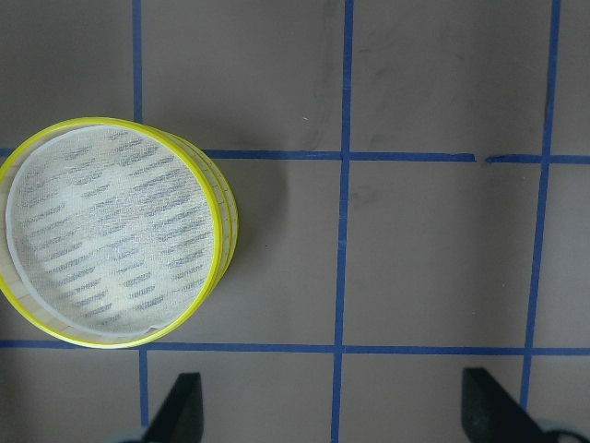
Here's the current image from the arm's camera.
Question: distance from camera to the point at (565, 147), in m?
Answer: roughly 0.500 m

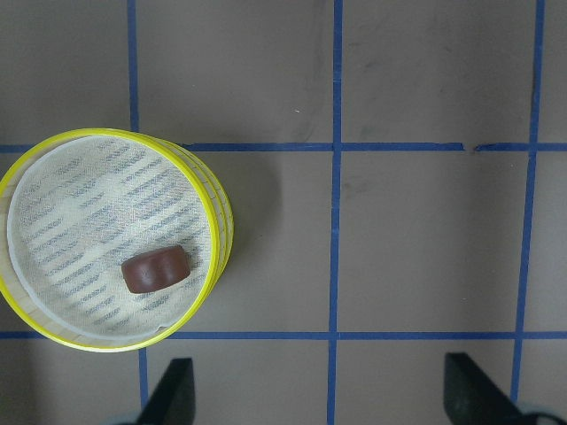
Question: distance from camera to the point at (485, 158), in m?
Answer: roughly 0.494 m

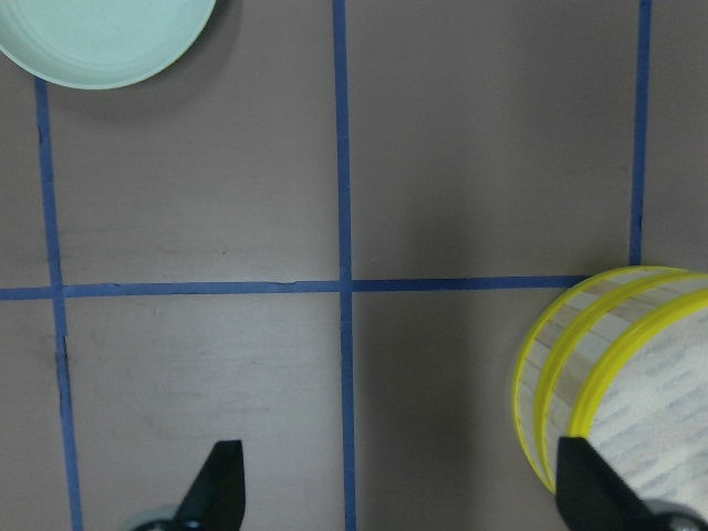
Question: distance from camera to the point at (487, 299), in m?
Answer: roughly 0.430 m

